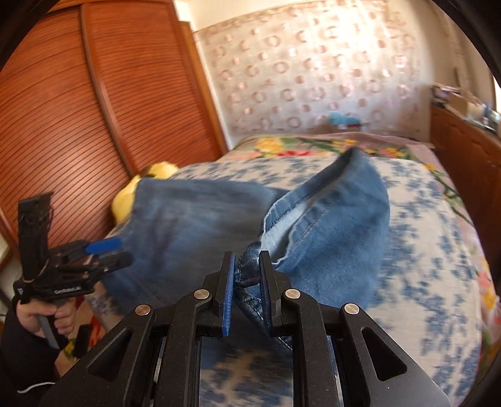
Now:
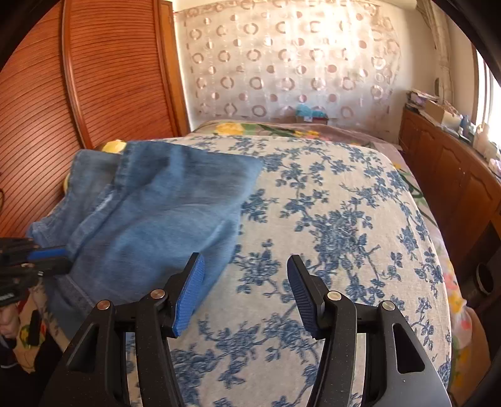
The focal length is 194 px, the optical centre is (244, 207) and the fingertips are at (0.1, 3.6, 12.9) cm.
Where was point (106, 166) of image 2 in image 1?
[174, 193]
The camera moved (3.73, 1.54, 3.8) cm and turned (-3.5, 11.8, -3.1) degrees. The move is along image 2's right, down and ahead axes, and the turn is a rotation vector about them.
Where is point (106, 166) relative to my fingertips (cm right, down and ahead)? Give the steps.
Same point in image 1: (174, 193)
Lens distortion: too large to triangulate
Estimated depth ≈ 23.6 cm
Right of the camera ≈ -21.3 cm
Down from the camera ≈ -6.3 cm
Offset = (right, down, depth) - fingertips = (-21.3, -6.3, 23.6) - (0.1, 3.6, 12.9) = (-21.4, -9.9, 10.7) cm
Between the fingers? no
